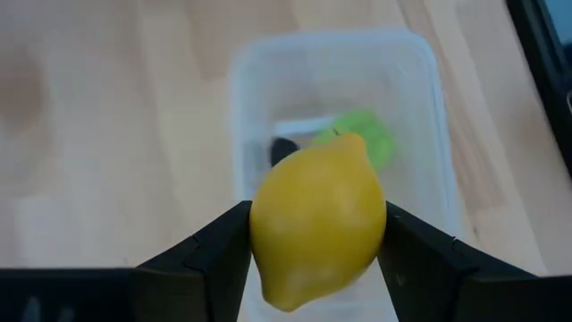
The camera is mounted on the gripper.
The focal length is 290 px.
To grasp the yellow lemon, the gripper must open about 43 mm.
